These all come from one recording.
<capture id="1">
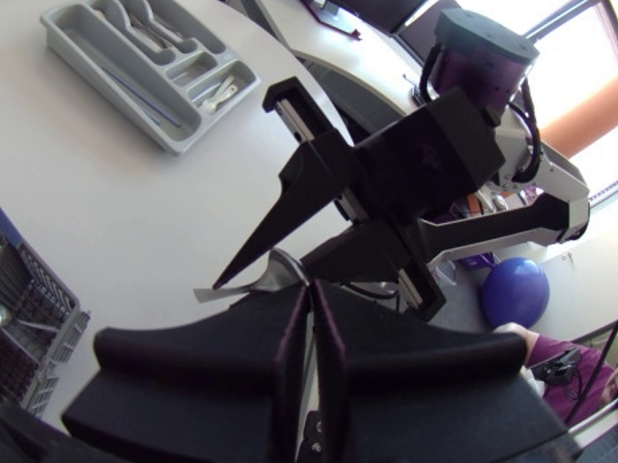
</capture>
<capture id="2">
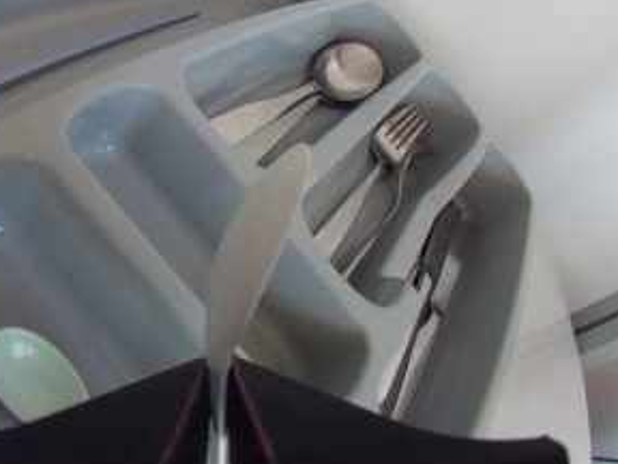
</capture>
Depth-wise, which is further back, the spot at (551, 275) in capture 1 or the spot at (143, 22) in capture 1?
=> spot at (551, 275) in capture 1
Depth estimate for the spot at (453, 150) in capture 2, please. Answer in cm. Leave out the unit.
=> 32.2
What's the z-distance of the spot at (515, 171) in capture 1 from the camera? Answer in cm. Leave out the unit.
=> 20.2
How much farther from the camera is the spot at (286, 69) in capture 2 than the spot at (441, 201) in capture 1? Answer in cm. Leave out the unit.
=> 15.8
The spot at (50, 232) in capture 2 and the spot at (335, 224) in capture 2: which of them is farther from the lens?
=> spot at (335, 224) in capture 2
